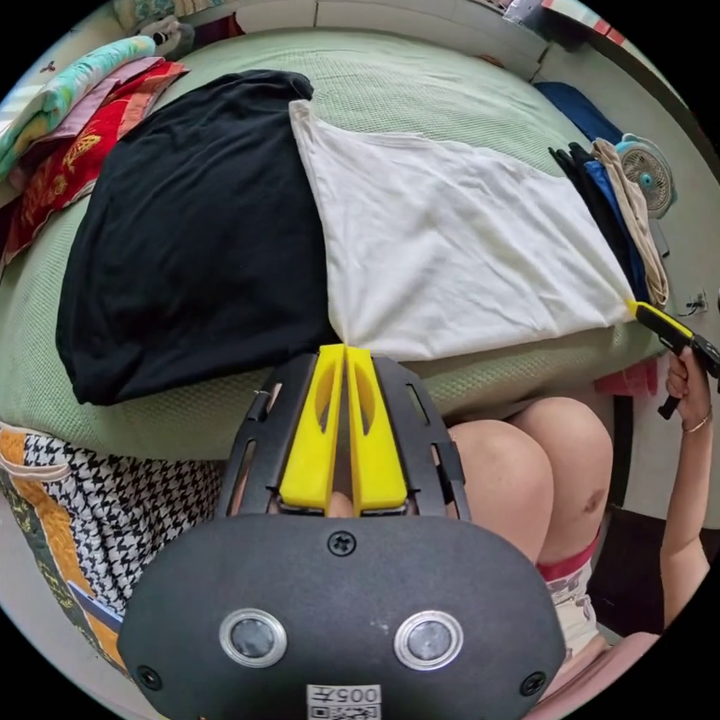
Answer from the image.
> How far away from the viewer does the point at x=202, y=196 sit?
16.3 centimeters.
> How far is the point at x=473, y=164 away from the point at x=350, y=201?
23.8 centimeters.
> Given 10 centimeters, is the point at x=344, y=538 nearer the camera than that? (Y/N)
Y.
